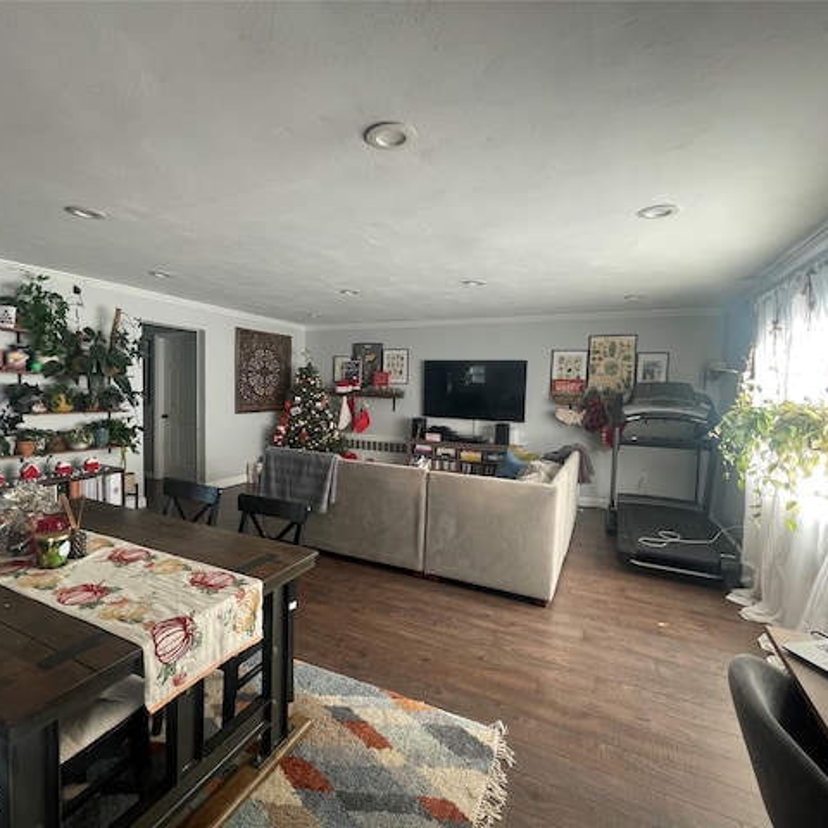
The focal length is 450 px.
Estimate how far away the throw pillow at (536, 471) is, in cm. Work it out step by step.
Endpoints: (518, 480), (559, 464)
Actual size ≈ 37.3 cm
Size in the image = √((559 − 518)² + (480 − 464)²) = 44 px
Distance from the camera = focal length × actual size ÷ size in the image = 450 × 37.3 ÷ 44 = 381.5 cm
